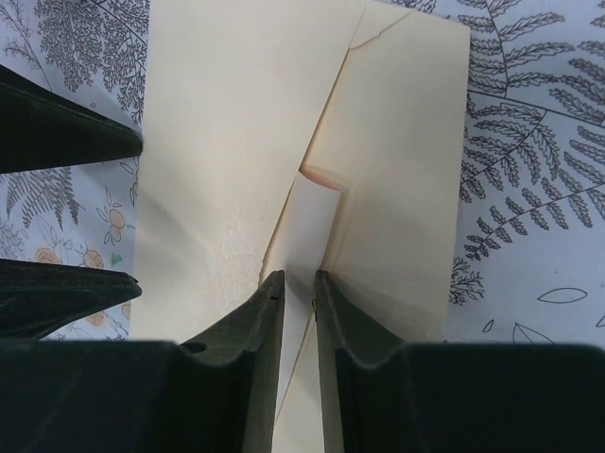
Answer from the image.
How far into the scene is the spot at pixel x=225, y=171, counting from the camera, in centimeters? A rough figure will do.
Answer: 16 centimeters
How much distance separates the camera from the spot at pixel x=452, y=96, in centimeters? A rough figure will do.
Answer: 11 centimeters
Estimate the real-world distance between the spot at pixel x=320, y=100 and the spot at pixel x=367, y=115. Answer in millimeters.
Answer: 18 millimeters
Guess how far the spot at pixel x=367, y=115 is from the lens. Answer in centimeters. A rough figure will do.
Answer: 13 centimeters
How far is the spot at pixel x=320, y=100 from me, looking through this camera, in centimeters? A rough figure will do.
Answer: 13 centimeters
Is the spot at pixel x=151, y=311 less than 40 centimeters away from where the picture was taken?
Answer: yes
